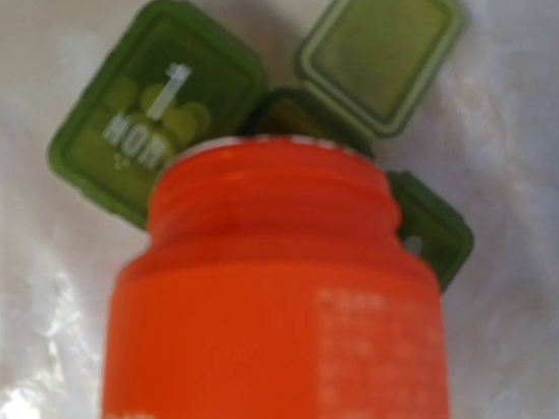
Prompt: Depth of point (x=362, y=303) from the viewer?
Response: 6.7 centimeters

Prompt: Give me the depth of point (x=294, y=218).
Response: 7.2 centimeters

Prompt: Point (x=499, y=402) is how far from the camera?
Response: 15.5 centimeters

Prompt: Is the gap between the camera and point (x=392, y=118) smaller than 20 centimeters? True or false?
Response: True

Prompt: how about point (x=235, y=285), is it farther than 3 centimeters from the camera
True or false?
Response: True

